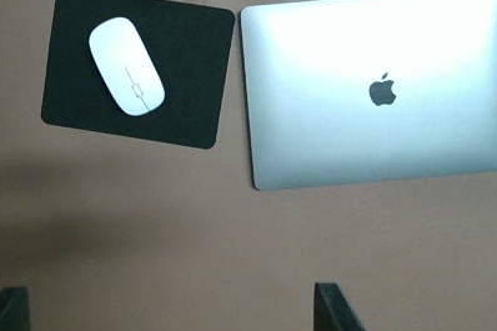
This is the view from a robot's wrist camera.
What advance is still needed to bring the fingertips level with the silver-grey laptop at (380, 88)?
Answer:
0.390m
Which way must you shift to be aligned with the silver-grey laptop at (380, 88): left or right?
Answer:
right
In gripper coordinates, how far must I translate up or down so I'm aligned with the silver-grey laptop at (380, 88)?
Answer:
up 0.056m
